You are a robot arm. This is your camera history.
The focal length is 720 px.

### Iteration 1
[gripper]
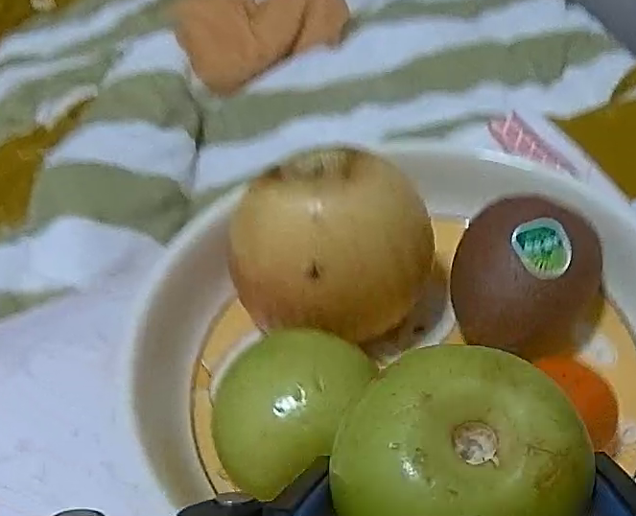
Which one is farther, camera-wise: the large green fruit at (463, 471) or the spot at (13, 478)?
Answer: The spot at (13, 478).
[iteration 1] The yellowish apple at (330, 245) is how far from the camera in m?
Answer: 0.227 m.
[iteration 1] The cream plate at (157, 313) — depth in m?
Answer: 0.251 m.

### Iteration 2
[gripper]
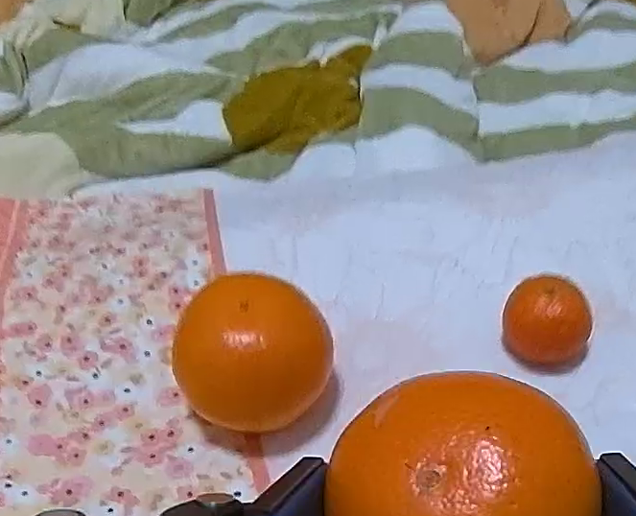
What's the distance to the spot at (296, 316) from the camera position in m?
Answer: 0.250 m.

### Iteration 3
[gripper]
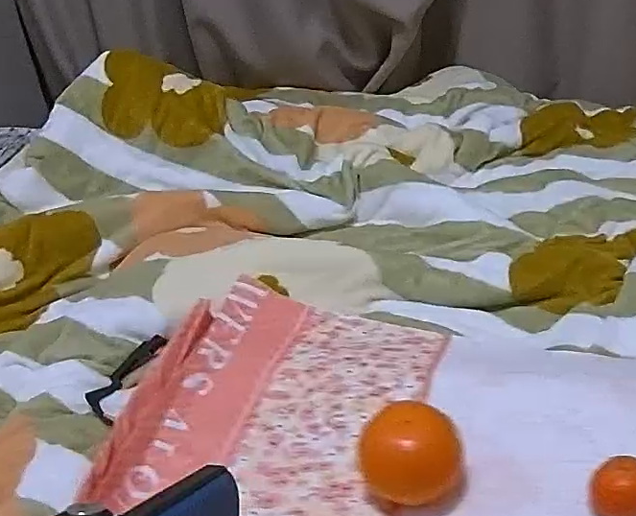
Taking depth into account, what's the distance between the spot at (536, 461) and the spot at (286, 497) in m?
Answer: 0.148 m.
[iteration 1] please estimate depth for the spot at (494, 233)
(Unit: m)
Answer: 0.239 m.
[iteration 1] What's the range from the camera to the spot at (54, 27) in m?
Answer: 0.916 m.
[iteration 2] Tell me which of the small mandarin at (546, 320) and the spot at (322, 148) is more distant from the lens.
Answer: The spot at (322, 148).
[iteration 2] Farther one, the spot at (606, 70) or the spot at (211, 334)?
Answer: The spot at (606, 70).
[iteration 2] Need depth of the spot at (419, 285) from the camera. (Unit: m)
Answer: 0.315 m.
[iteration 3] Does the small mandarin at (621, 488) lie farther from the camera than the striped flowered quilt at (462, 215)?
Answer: No.
